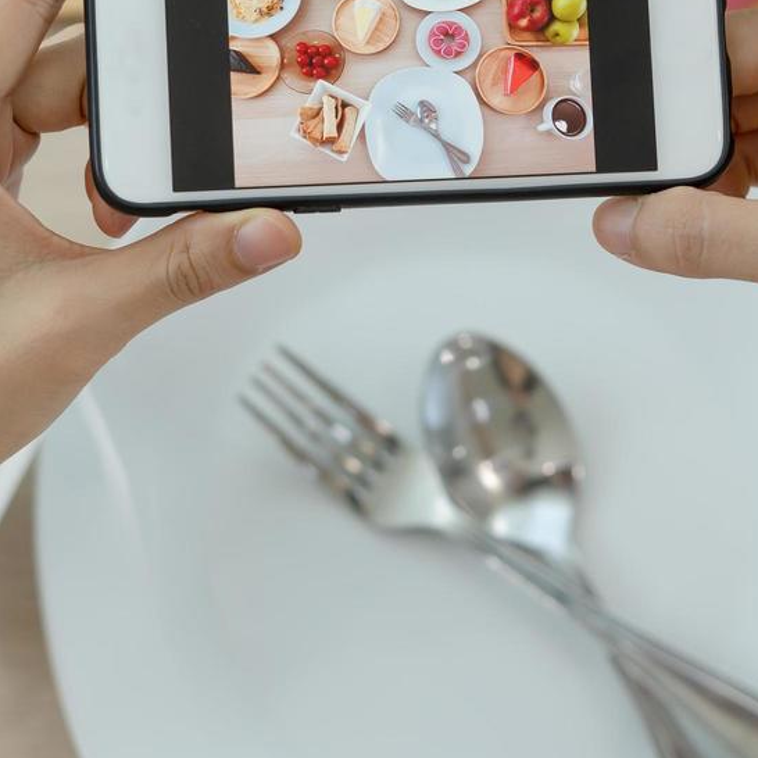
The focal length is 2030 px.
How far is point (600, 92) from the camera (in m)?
0.46
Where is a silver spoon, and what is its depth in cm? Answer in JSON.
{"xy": [539, 510], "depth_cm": 56.7}
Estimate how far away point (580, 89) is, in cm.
46.4
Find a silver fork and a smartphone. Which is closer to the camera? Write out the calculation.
Silver fork: pixel (428, 510), depth ~ 56.4 cm
Smartphone: pixel (403, 49), depth ~ 46.5 cm
Compare the depths: 46.5 < 56.4
Answer: smartphone
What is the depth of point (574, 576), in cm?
55.7
